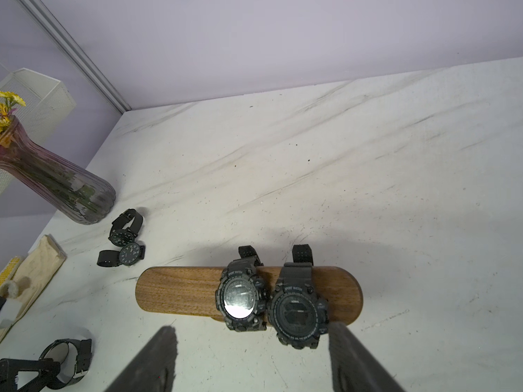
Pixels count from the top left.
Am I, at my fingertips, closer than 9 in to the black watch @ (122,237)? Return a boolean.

False

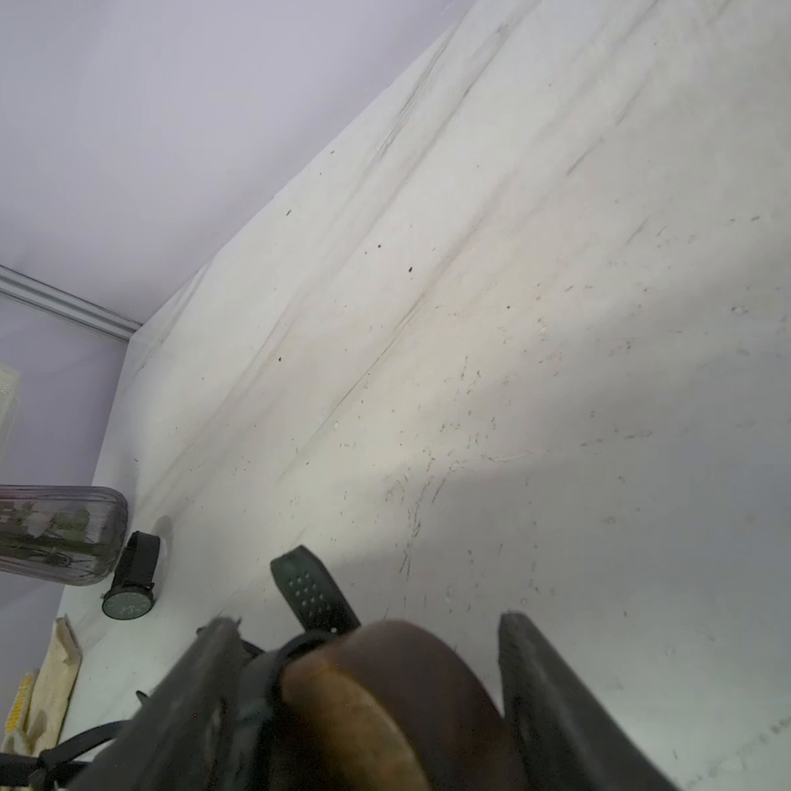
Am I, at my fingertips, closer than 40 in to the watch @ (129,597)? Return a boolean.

True

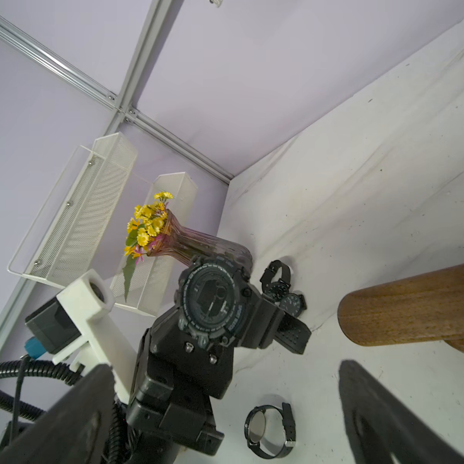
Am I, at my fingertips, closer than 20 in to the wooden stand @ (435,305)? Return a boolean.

True

